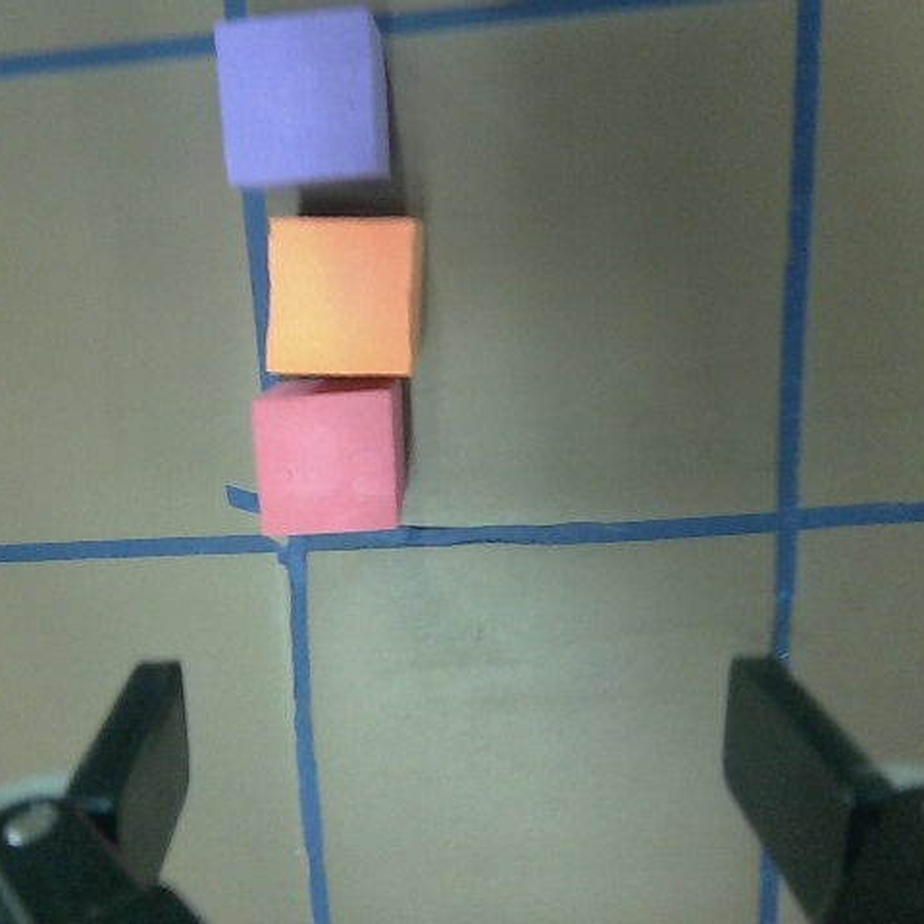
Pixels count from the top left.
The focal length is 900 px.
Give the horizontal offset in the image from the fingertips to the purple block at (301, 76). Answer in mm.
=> 50 to the left
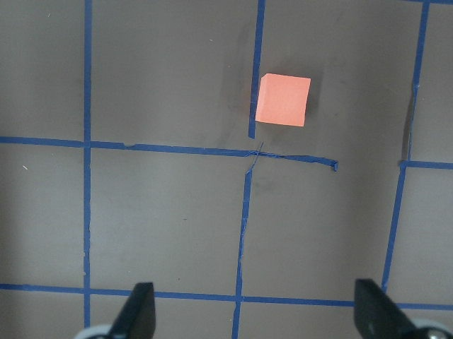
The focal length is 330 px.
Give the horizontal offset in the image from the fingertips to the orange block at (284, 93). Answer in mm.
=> 58 to the right
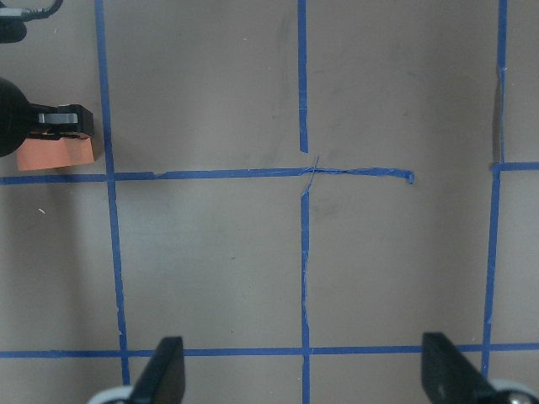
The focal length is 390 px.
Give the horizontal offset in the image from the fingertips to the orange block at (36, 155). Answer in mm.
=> 279 to the left
